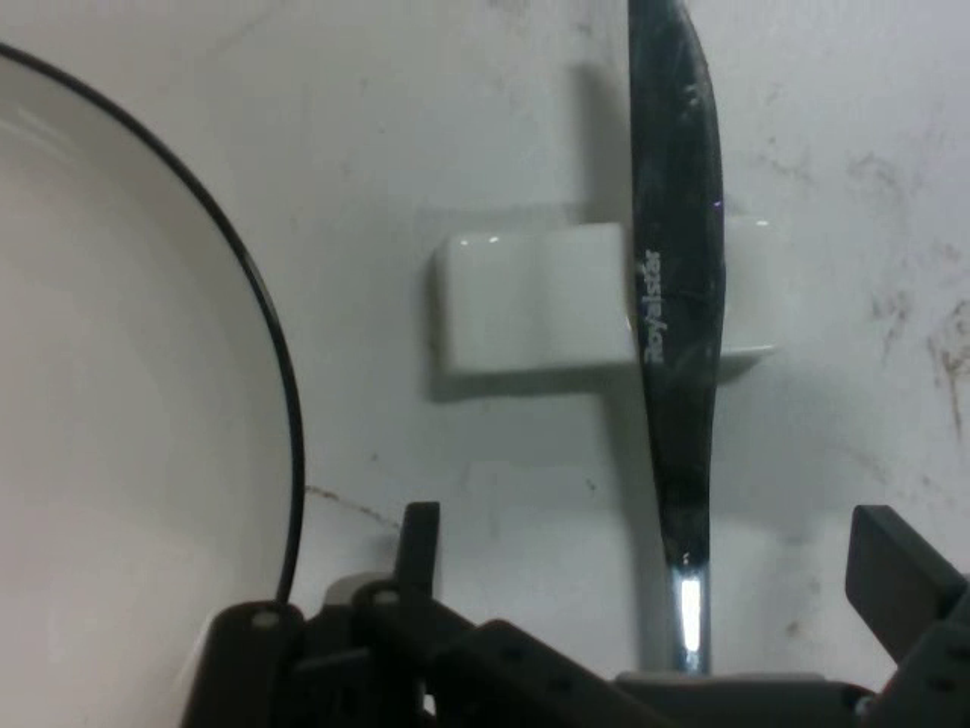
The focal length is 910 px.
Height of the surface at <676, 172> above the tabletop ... 2 centimeters
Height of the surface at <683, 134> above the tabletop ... 2 centimeters
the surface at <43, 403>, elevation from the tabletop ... 0 centimeters
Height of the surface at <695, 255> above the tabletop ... 2 centimeters
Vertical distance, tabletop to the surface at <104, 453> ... 0 centimeters
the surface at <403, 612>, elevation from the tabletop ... 8 centimeters
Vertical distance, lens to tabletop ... 20 centimeters
